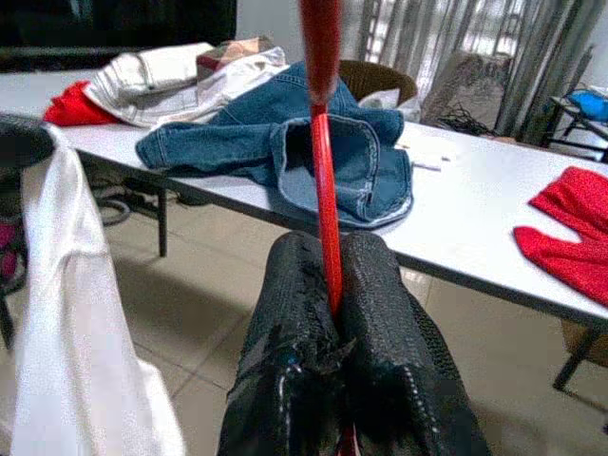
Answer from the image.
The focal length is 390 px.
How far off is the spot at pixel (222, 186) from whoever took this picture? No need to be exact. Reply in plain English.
The spot at pixel (222, 186) sits about 484 mm away.
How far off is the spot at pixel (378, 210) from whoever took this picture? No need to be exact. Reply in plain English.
The spot at pixel (378, 210) sits about 454 mm away.
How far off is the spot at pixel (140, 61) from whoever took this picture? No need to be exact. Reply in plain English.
The spot at pixel (140, 61) sits about 672 mm away.
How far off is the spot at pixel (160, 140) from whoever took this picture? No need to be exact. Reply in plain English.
The spot at pixel (160, 140) sits about 473 mm away.
